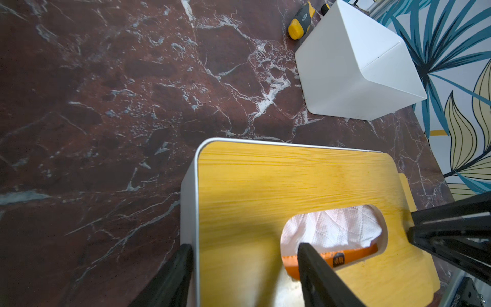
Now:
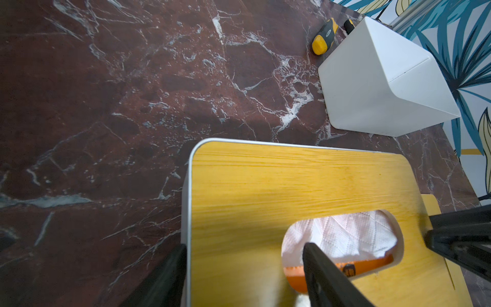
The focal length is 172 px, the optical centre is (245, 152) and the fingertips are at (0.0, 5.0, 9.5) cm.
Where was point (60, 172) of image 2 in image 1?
[9, 167]
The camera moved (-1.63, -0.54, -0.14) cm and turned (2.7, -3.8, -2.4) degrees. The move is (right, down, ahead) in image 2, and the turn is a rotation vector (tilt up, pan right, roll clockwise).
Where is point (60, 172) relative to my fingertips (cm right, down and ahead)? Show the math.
Same point in image 1: (9, 167)
Lens distortion: small
With the camera's turn undone = (9, 167) rotated by (-2.7, 3.8, 2.4) degrees = (38, 165)
Disparity in x = 38 - 60 = -22 px
Pixels from centre = 38 - 245 = -207 px
Depth = (focal length × move right - pixels from centre × move ahead) / disparity = (172 × (-1.63) - (-207) × (-0.14)) / (-22) = (-280.36 - 28.98) / (-22) = -309.34 / (-22) = 14.1 cm
Right of the camera = (x - centre x) × depth / focal length = (60 - 245) × 14.1 / 172 = -15.2 cm
Down from the camera = (y - centre y) × depth / focal length = (172 - 152) × 14.1 / 172 = 1.6 cm
Offset = (right, down, depth) - fingertips = (-15.2, 1.6, 14.1) - (0.0, 5.0, 9.5) = (-15.2, -3.4, 4.6) cm
Is that point where the fingertips would close? no
